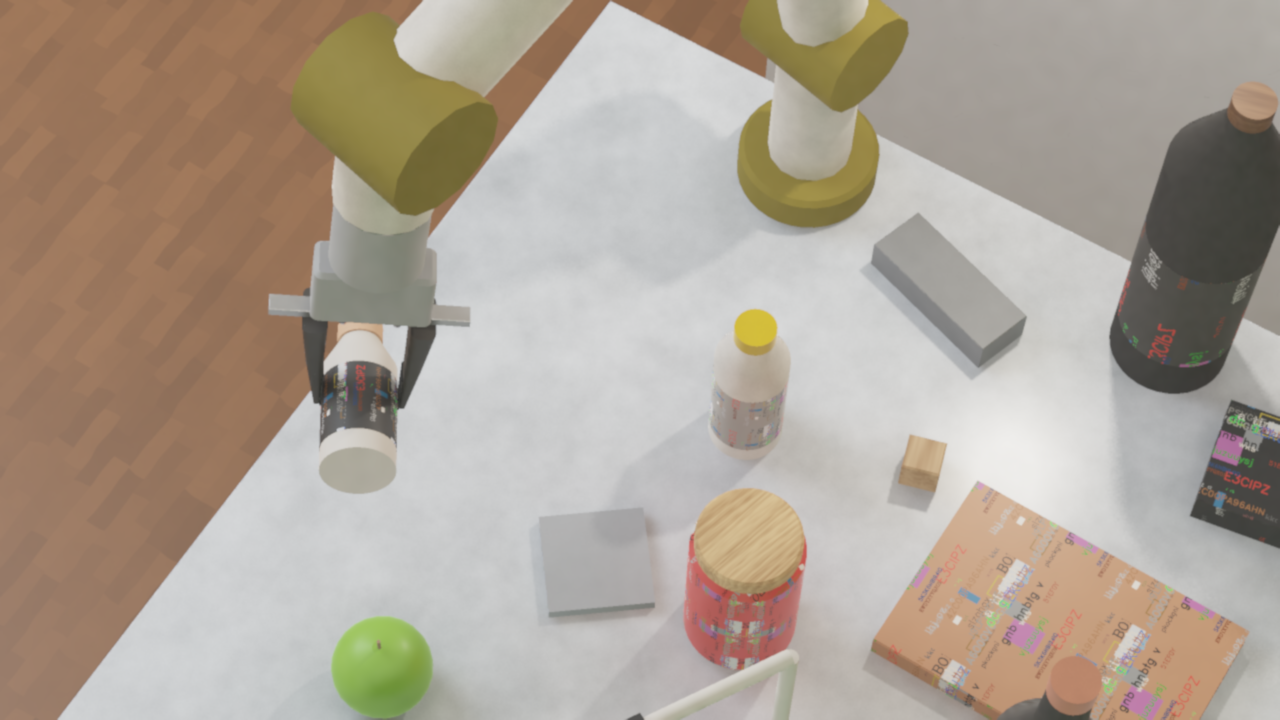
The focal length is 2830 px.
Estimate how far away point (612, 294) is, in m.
2.114
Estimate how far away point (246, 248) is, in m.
2.870
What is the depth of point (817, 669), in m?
1.965
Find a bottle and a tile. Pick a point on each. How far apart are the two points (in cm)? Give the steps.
Bottle: at (749, 387), depth ≈ 195.8 cm
Tile: at (596, 562), depth ≈ 199.3 cm
Offset across the image ≈ 16.3 cm
Depth offset = 199.3 - 195.8 = 3.5 cm
Straight-line distance = √(offset across the image² + depth offset²) = √(16.3² + 3.5²) = 16.7 cm
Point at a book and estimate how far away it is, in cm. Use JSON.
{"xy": [1047, 610], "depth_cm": 197.0}
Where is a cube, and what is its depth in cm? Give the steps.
Pixel: (922, 463)
Edges: (916, 487), (928, 439)
Apparent size = √((928 - 916)² + (487 - 439)²) = 49 px
Actual size ≈ 3.6 cm
Depth = focal length × actual size / apparent size = 2830 × 3.6 / 49 = 207.9 cm
